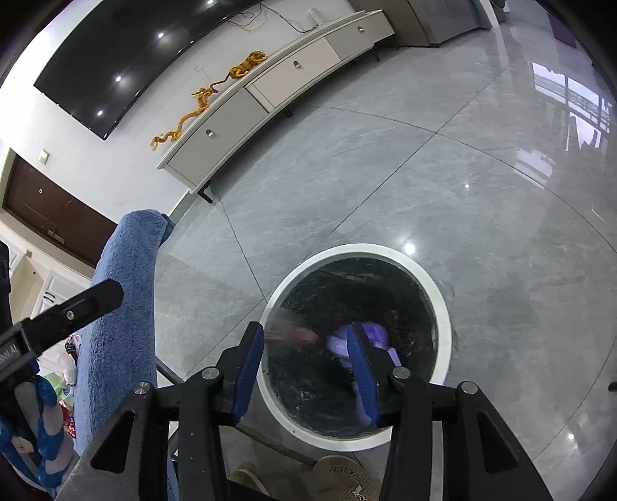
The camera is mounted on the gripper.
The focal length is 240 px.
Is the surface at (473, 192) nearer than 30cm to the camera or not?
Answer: No.
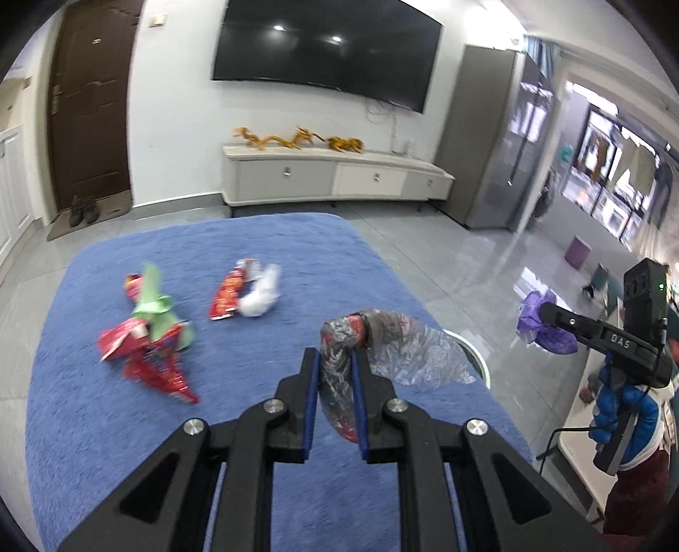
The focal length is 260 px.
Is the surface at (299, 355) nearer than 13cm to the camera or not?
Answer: No.
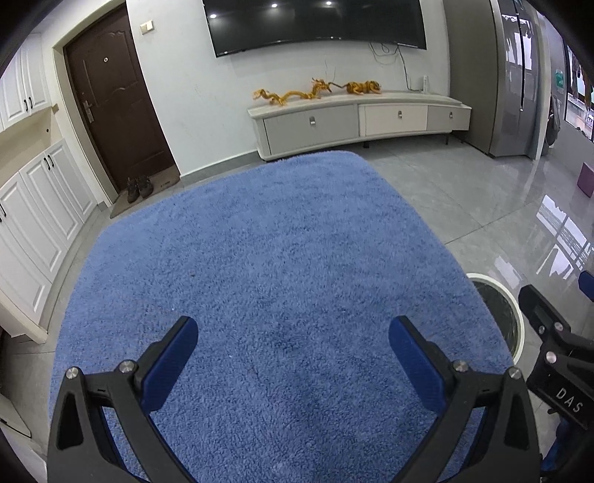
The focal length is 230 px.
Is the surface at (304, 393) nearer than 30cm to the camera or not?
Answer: Yes.
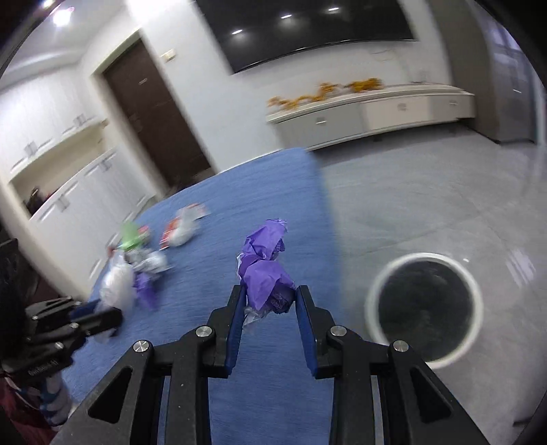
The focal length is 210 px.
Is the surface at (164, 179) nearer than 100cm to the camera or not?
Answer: No.
